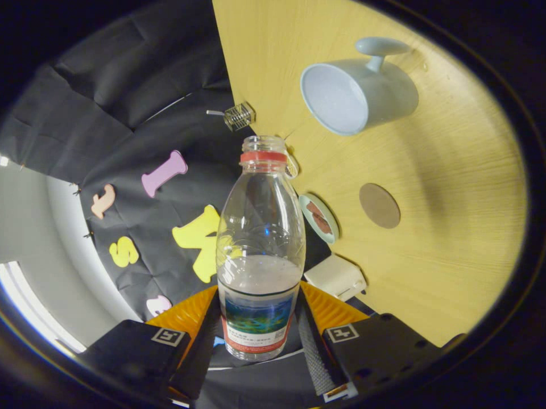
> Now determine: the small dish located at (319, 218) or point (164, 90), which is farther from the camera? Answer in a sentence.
Point (164, 90) is further.
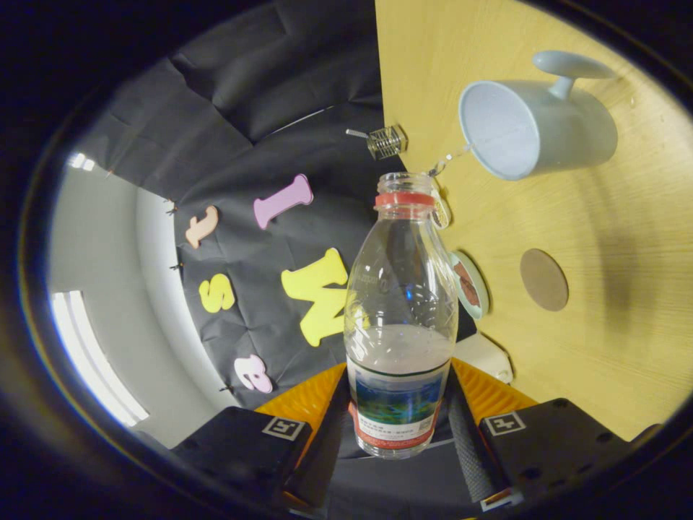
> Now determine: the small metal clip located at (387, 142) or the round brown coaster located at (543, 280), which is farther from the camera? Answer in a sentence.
The small metal clip is further.
